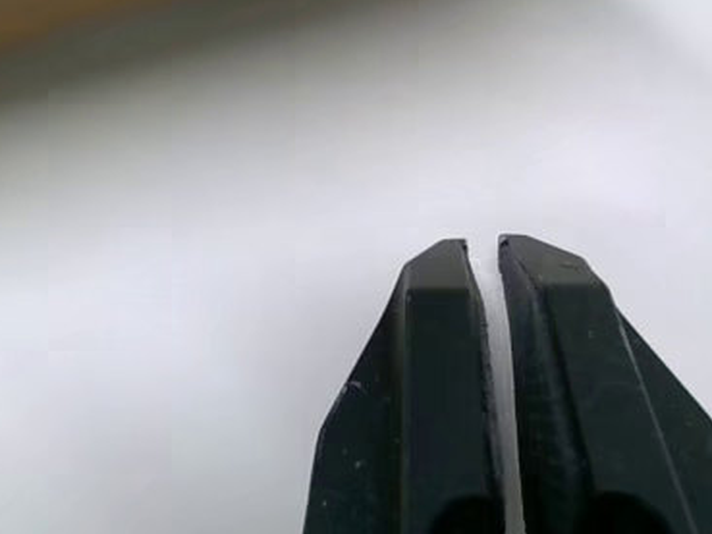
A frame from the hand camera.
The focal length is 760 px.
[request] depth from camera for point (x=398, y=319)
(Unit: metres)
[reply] Roughly 0.075 metres
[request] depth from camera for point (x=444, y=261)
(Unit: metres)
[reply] Roughly 0.083 metres
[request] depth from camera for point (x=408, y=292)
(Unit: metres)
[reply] Roughly 0.076 metres
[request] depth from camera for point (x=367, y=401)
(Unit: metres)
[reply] Roughly 0.072 metres
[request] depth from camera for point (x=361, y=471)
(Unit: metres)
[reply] Roughly 0.066 metres
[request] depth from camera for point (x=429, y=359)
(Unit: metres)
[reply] Roughly 0.069 metres
